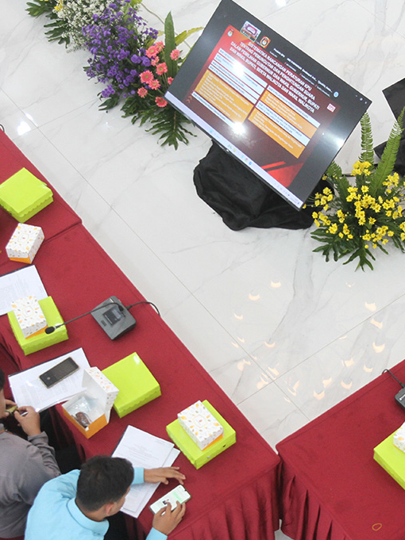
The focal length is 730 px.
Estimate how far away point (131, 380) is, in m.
3.199
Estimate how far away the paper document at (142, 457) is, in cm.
305.5
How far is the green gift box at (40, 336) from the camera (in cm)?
337.7
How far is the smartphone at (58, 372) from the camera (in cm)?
320.5
